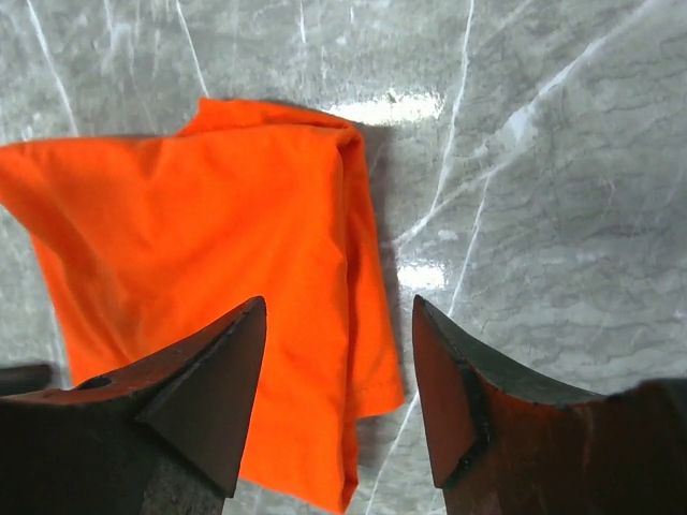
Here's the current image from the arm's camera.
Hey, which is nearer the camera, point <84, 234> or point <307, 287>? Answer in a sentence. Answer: Point <307, 287> is the nearer one.
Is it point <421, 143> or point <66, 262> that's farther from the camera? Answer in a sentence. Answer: Point <66, 262> is further away.
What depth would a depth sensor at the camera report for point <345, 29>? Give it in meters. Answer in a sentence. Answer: It's roughly 0.185m from the lens.
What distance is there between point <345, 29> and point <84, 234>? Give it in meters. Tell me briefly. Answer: About 0.182m, straight-line.
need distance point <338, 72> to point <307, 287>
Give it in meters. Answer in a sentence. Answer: I'd say 0.100m.
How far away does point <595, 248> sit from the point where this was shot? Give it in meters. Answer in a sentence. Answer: It's roughly 0.174m from the lens.
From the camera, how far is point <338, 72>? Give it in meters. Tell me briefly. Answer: 0.192m or so.
